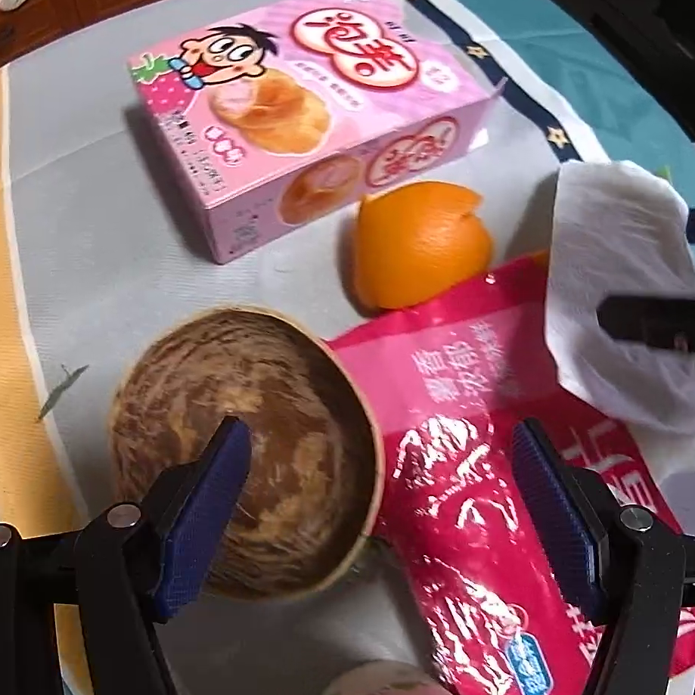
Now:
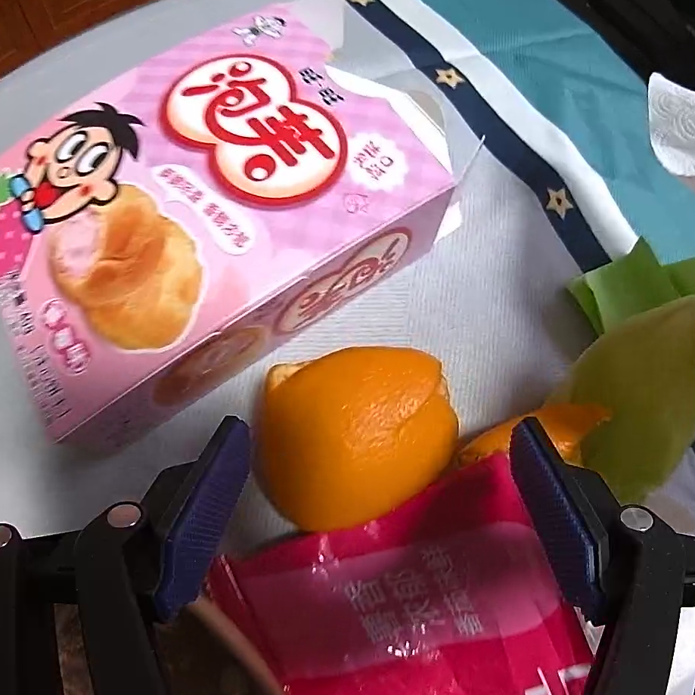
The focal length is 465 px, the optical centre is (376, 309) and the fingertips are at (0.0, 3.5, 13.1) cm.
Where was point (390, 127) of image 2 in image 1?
[446, 60]
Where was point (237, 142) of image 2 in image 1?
[347, 54]
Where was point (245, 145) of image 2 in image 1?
[353, 56]
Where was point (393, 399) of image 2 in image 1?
[450, 210]
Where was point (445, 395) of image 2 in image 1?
[481, 220]
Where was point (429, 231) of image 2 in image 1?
[468, 135]
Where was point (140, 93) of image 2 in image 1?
[271, 21]
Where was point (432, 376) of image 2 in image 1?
[473, 204]
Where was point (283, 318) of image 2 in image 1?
[373, 164]
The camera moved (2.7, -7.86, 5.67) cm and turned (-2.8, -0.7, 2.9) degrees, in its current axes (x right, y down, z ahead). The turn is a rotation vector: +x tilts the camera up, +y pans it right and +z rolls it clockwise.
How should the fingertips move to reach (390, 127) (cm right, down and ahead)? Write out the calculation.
Same point in image 1: (446, 60)
Lens distortion: too large to triangulate
Estimated depth: about 15.0 cm
Right of the camera: about 0.5 cm
Down from the camera: about -6.2 cm
From the fingertips = (right, down, depth) - fingertips = (0.5, -6.2, 15.0) - (0.0, 3.5, 13.1) = (0.5, -9.7, 1.9) cm
Between the fingers? no
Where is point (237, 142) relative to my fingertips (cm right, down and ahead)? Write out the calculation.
Same point in image 1: (347, 54)
Lens distortion: too large to triangulate
Estimated depth: about 13.8 cm
Right of the camera: about -4.5 cm
Down from the camera: about -5.4 cm
From the fingertips = (right, down, depth) - fingertips = (-4.5, -5.4, 13.8) - (0.0, 3.5, 13.1) = (-4.5, -8.9, 0.7) cm
Between the fingers? no
